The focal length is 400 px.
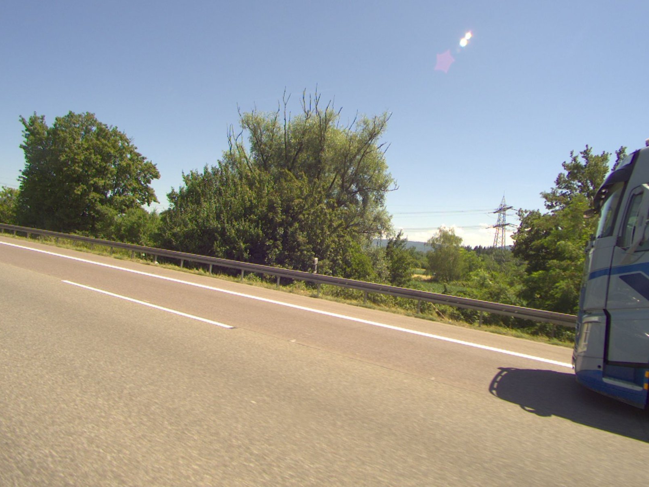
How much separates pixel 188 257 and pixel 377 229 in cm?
1456

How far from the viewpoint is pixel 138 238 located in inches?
1096

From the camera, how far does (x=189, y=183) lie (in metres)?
23.9

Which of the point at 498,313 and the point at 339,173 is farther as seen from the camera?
the point at 339,173

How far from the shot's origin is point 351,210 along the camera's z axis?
2950 cm

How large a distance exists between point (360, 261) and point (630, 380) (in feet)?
56.8

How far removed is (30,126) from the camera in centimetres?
3263

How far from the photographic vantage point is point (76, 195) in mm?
31049

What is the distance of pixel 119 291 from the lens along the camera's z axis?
10.0 metres

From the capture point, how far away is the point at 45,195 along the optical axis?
32.9 m

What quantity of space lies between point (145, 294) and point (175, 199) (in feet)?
55.1

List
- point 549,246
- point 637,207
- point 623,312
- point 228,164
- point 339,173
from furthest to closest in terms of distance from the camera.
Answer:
point 339,173 > point 228,164 > point 549,246 > point 637,207 > point 623,312

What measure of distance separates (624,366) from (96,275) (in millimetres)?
13370

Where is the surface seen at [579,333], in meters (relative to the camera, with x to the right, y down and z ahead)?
(8.15, 2.76, 12.59)

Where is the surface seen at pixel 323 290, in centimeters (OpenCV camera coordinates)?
(-6, 200, 1763)

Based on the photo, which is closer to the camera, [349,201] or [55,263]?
[55,263]

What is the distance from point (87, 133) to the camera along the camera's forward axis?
33.9 meters

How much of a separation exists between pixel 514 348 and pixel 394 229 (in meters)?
20.4

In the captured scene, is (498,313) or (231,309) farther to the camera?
(498,313)

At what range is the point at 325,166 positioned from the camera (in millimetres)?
26800

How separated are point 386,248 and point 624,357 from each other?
25.8 meters

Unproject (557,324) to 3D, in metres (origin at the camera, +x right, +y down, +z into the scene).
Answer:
(6.46, 2.17, 10.94)

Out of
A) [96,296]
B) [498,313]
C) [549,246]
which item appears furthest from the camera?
[549,246]
